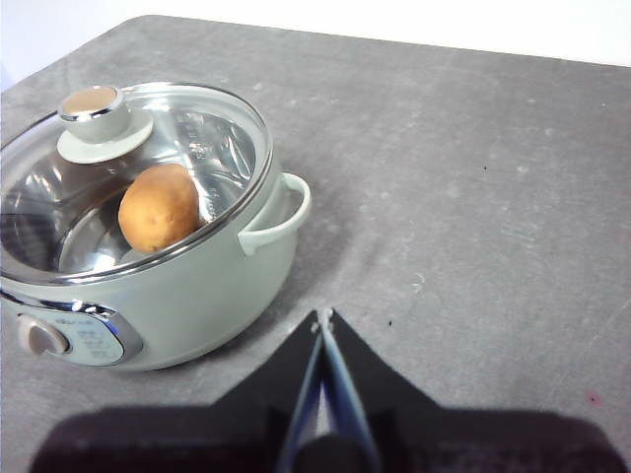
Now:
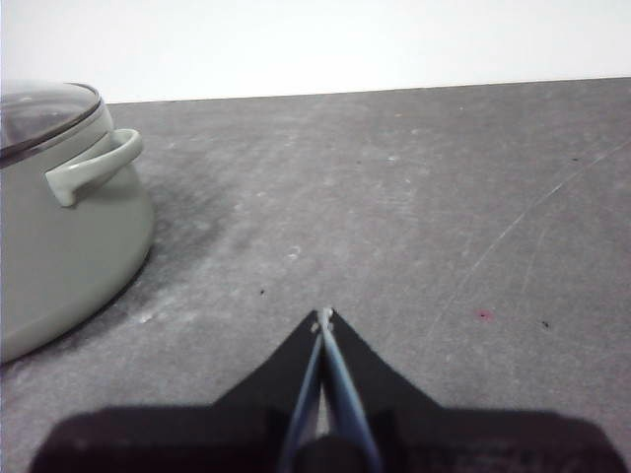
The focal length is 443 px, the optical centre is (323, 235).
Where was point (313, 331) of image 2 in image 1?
on the gripper
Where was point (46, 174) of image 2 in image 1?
[239, 234]
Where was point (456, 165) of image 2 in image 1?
[590, 195]
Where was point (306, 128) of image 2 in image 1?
[429, 103]
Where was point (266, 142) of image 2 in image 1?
[388, 117]
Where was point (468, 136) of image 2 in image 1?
[607, 152]
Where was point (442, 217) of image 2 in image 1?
[567, 267]
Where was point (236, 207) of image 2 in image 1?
[361, 208]
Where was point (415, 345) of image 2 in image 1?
hidden
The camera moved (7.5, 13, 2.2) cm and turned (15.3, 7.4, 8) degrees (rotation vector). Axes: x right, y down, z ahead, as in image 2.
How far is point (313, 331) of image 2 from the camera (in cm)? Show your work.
Same point in image 1: it moves with the camera, so can't triangulate
Depth by eye ≈ 11.0 cm
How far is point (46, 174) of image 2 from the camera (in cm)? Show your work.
Same point in image 1: (239, 234)
Lens distortion: small
With the camera's turn undone = (239, 234) rotated by (-15.3, -7.4, -8) degrees = (182, 374)
Parallax in y = 374 - 174 = 200 px
Pixels from centre = 374 - 235 = 139 px
Depth = (focal length * move down - pixels from centre * move ahead) / parallax = (443 * 13 - 139 * 2.2) / 200 = (5759 - 305.8) / 200 = 5453.2 / 200 = 27.3 cm
